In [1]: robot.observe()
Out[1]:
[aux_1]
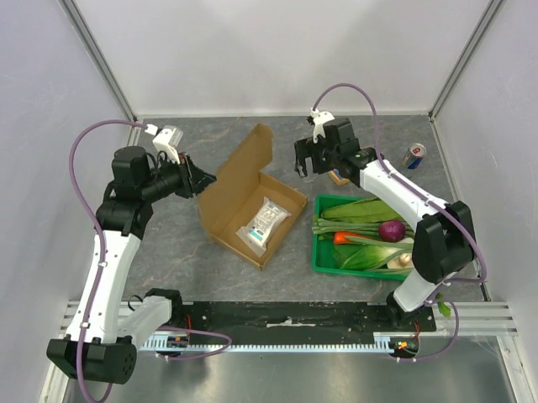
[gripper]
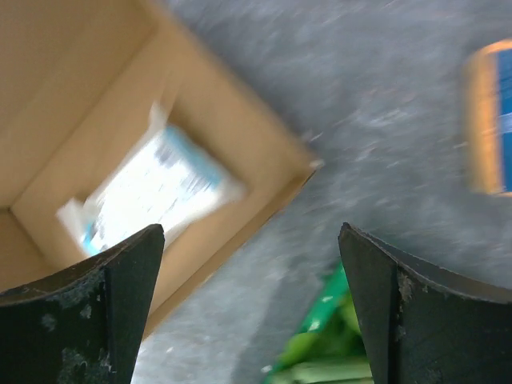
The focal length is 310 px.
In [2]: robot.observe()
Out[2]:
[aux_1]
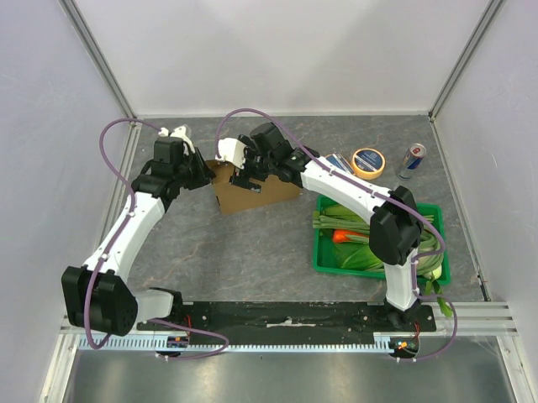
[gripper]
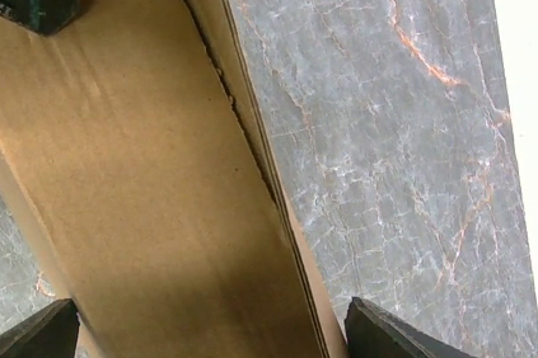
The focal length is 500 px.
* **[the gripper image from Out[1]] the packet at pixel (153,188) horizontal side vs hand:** Left.
